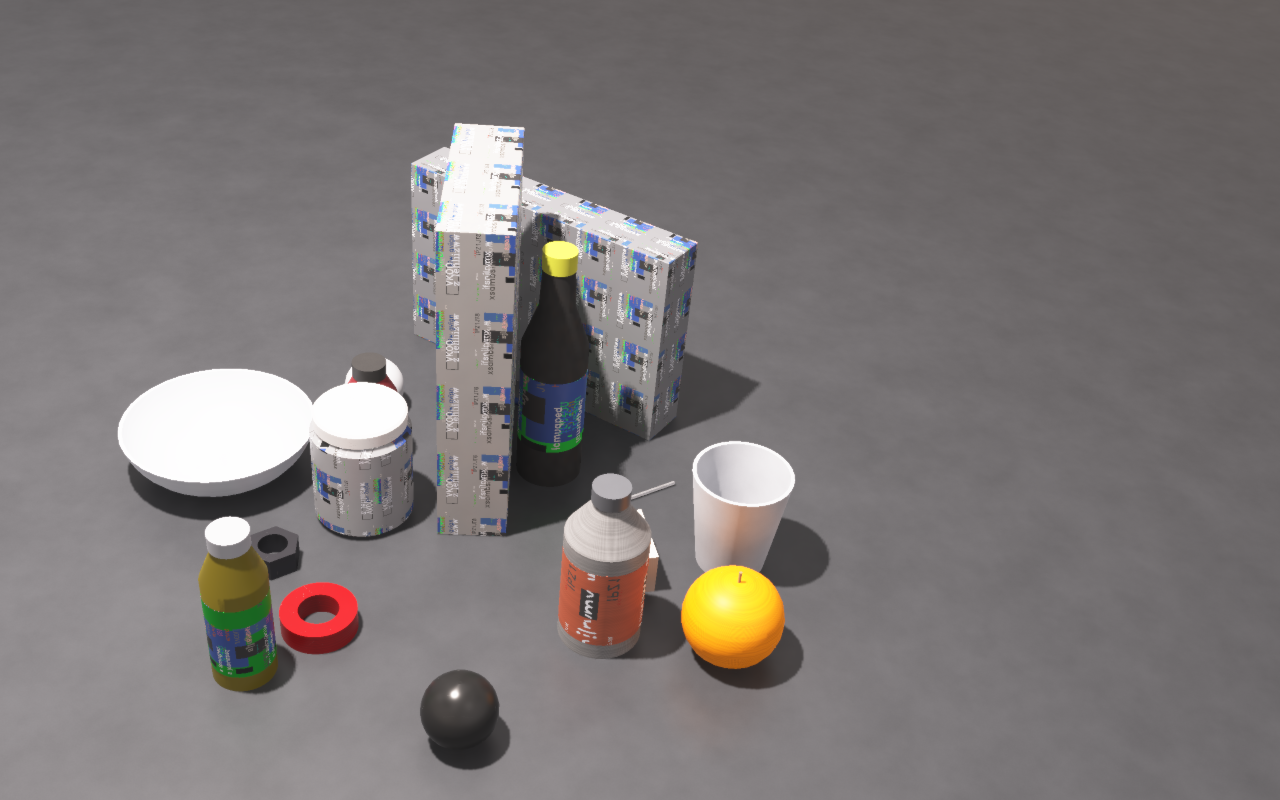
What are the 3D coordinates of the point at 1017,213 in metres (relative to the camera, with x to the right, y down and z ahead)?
(0.503, -0.249, 1.739)

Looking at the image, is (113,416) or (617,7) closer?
(113,416)

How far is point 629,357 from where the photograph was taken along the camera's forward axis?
4.029ft

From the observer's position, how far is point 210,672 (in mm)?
986

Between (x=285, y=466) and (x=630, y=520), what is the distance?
1.106 ft

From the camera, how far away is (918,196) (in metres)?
1.755

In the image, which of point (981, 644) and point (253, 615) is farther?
point (981, 644)

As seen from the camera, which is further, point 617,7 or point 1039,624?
point 617,7

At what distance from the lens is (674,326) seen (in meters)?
1.213

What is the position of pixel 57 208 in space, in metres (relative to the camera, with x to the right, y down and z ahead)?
(-0.684, -0.225, 1.533)

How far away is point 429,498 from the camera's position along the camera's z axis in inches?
46.05

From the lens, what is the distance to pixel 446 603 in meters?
1.066

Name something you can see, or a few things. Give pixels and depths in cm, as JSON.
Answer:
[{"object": "jar", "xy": [361, 459], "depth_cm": 106.5}, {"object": "bowl", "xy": [216, 431], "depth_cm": 121.3}]

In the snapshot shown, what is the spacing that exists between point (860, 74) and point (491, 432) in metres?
1.262

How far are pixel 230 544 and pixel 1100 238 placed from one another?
1.230 meters

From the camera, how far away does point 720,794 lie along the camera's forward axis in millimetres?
935

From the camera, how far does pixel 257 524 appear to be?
44.21 inches

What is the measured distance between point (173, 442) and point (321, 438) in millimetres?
203
